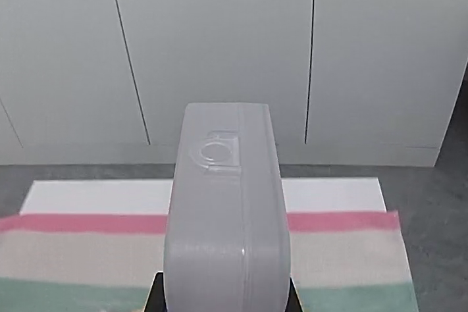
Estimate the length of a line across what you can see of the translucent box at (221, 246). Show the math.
True size: about 2.8 cm
Endpoints: (164, 246), (290, 246)
Size in pixels = 290 - 164 = 126 px
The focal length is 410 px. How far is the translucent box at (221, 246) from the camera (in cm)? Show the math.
Depth = focal length * true size / size in pixels = 410 * 2.8 / 126 = 9.1 cm
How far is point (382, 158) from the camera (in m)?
1.189
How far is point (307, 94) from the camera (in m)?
1.052
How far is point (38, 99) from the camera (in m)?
1.136
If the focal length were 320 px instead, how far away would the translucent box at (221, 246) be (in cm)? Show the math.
Depth = focal length * true size / size in pixels = 320 * 2.8 / 126 = 7.1 cm
